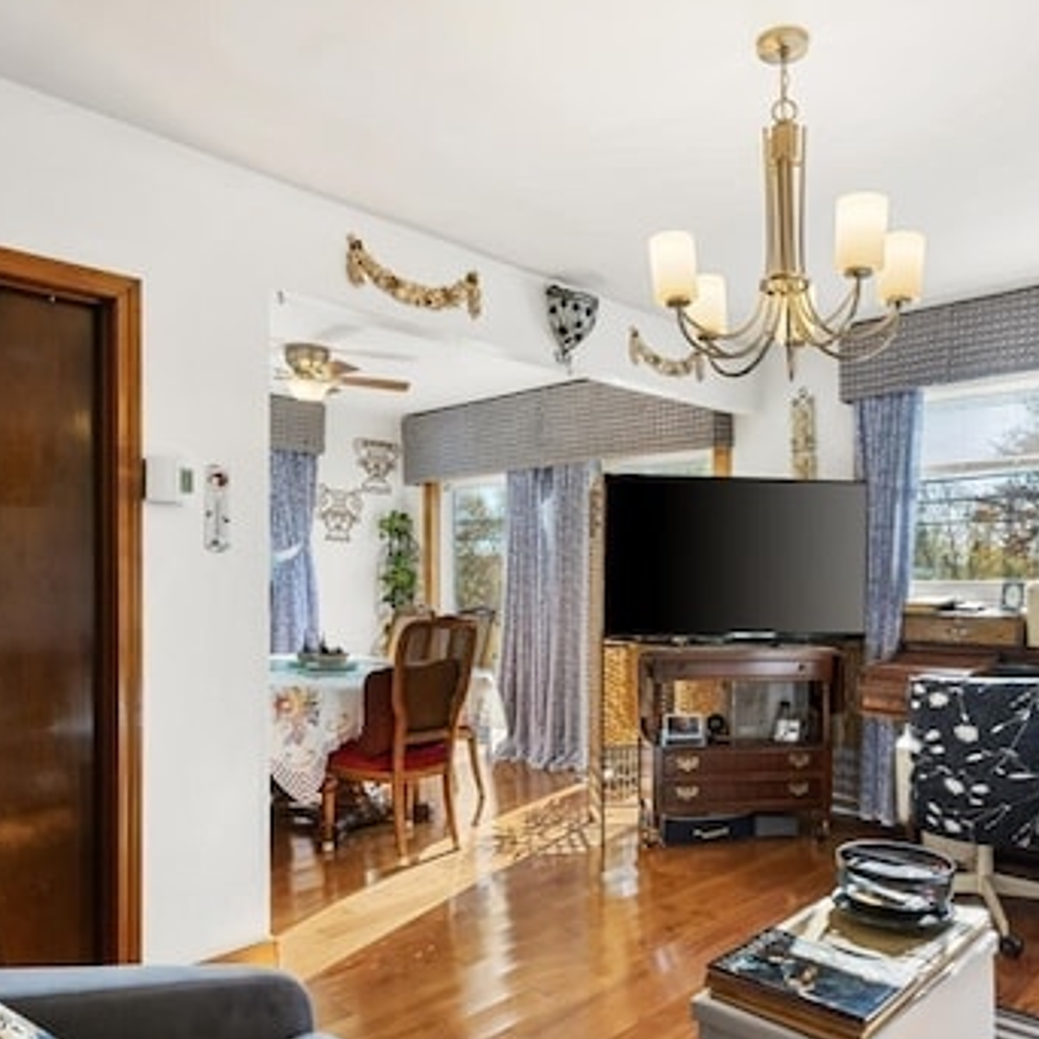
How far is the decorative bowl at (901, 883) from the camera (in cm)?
205.9
